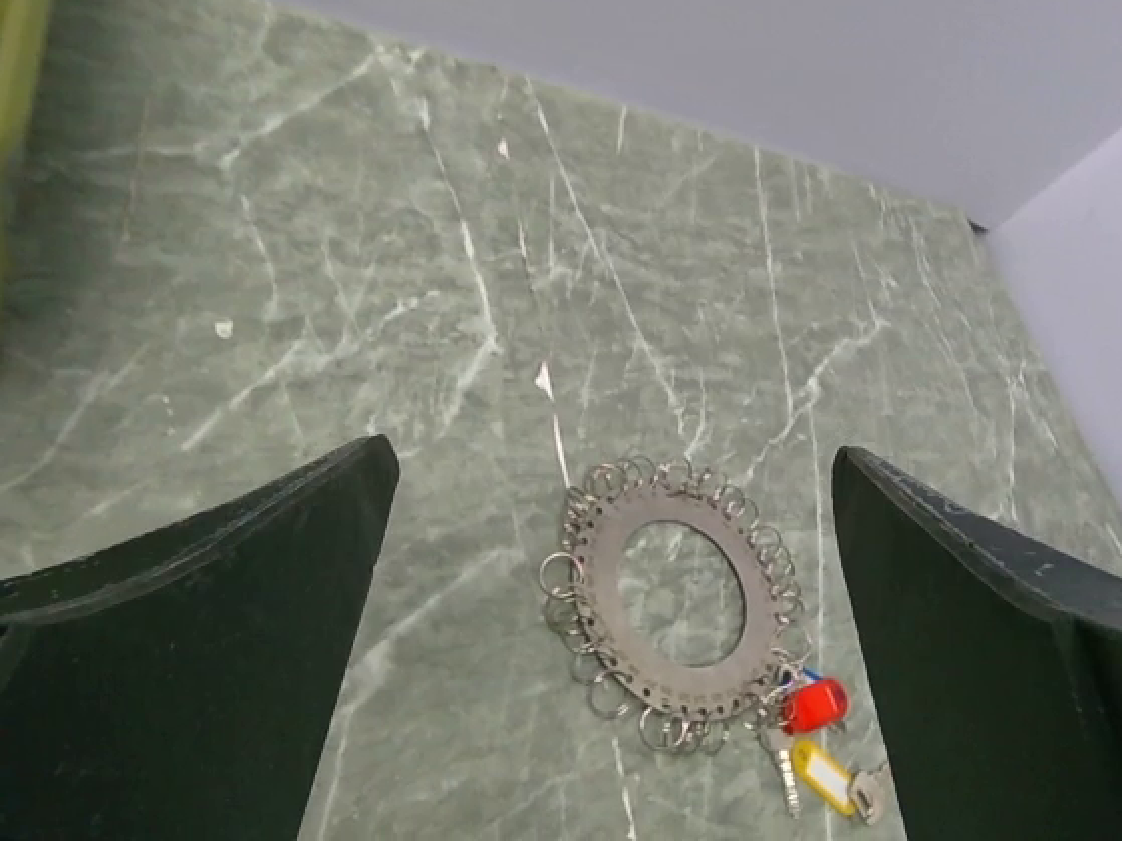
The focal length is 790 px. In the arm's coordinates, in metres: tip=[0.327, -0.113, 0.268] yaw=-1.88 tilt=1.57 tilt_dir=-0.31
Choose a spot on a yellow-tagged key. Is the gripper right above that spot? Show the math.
Yellow-tagged key: pixel (817, 769)
Going straight down, the gripper lands at: (318, 745)
Offset right in the picture ≈ 0.262 m
Offset up in the picture ≈ 0.023 m, ignoring height (the point only appears below the landing spot because of the viewpoint)
Picture right, in the arm's axes = (cos(yaw), sin(yaw)) = (cos(-1.88), sin(-1.88)) = (-0.304, -0.953)
Picture up, in the arm's axes = (-sin(yaw), cos(yaw)) = (0.953, -0.304)
Move = offset right · picture right + offset up · picture up = 0.262 · (-0.304, -0.953) + 0.023 · (0.953, -0.304) = (-0.058, -0.257) m
Target = tip + move = (0.327, -0.113) + (-0.058, -0.257) = (0.269, -0.370) m
Length of the move = √((-0.058)² + (-0.257)²) = 0.263 m
Lined up (within 0.02 m)? 0.263 ≥ 0.02, so no
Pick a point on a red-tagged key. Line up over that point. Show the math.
Red-tagged key: pixel (813, 705)
Going straight down, the gripper lands at: (318, 745)
Offset right in the picture ≈ 0.258 m
Offset up in the picture ≈ 0.054 m
Picture right, in the arm's axes = (cos(yaw), sin(yaw)) = (cos(-1.88), sin(-1.88)) = (-0.304, -0.953)
Picture up, in the arm's axes = (-sin(yaw), cos(yaw)) = (0.953, -0.304)
Move = offset right · picture right + offset up · picture up = 0.258 · (-0.304, -0.953) + 0.054 · (0.953, -0.304) = (-0.027, -0.262) m
Target = tip + move = (0.327, -0.113) + (-0.027, -0.262) = (0.300, -0.375) m
Length of the move = √((-0.027)² + (-0.262)²) = 0.263 m
Lined up to begin with (within 0.02 m)? 0.263 ≥ 0.02, so no
